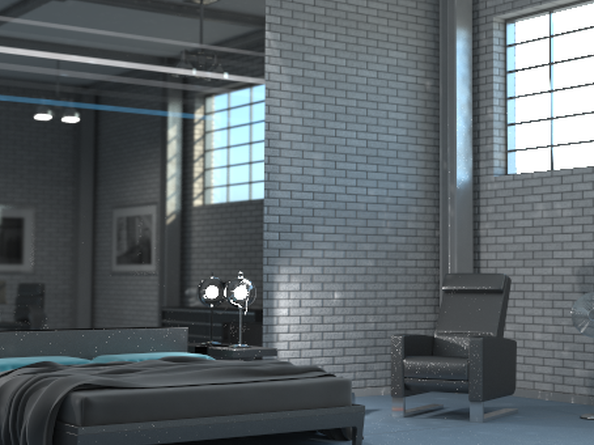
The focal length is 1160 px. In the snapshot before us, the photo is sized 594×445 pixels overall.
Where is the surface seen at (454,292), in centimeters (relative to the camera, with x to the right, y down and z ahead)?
(128, 57, 942)

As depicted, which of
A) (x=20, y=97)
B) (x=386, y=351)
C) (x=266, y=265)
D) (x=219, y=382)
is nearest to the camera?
(x=219, y=382)

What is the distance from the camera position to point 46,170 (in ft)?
28.3

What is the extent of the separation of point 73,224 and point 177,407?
102 inches

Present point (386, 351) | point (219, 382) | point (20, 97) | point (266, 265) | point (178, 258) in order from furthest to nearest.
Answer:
point (386, 351) → point (266, 265) → point (178, 258) → point (20, 97) → point (219, 382)

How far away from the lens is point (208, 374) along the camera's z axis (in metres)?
7.10

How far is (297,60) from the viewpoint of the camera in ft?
33.2

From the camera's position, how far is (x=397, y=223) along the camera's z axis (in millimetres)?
10687

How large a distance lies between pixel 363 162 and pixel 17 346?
365cm

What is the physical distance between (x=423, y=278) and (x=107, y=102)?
3548 mm

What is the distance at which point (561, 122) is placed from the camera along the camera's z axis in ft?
33.7

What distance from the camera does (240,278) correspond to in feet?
30.3

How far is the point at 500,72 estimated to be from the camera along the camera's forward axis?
1081 cm

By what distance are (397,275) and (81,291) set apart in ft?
10.4

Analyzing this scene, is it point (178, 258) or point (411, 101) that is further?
point (411, 101)

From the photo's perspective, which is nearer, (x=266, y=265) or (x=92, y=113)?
(x=92, y=113)

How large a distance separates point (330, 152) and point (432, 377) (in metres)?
2.51

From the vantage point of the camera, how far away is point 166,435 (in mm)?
6488

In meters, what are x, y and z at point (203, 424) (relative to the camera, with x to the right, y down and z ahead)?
(-0.53, 1.14, 6.61)

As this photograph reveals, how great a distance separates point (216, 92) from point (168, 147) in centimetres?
65

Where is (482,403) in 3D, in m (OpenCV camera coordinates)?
(1.36, 1.33, 8.49)

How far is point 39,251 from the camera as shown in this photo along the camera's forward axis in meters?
8.60

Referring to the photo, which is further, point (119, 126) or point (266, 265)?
point (266, 265)
